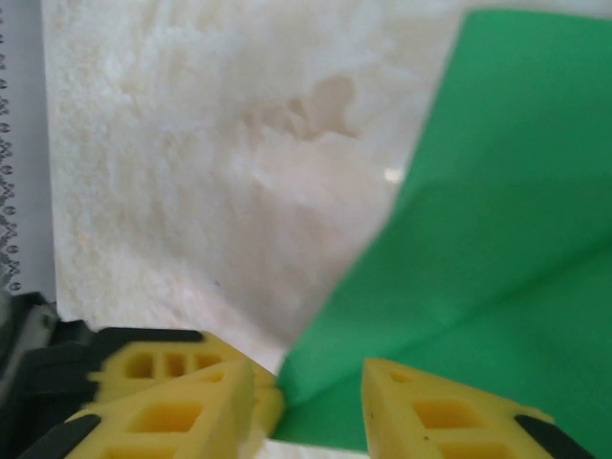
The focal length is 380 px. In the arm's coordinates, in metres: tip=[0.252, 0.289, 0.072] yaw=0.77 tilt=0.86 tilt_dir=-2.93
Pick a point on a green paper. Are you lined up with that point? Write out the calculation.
Green paper: pixel (481, 289)
Where the gripper would land if lowered vertically: (419, 328)
Gap right in the image ~ 0.022 m
Gap up in the image ~ 0.017 m
Image right, in the arm's axes = (cos(yaw), sin(yaw)) = (cos(0.77), sin(0.77)) = (0.718, 0.696)
Image up, in the arm's axes = (-sin(yaw), cos(yaw)) = (-0.696, 0.718)
Move = gap right * image right + gap up * image up = 0.022 * (0.718, 0.696) + 0.017 * (-0.696, 0.718) = (0.004, 0.028) m
Goal = tip + move = (0.252, 0.289) + (0.004, 0.028) = (0.256, 0.317) m
Length of the move = sqrt(0.004**2 + 0.028**2) = 0.028 m
Lined up (within 0.02 m)? 0.028 >= 0.02, so no
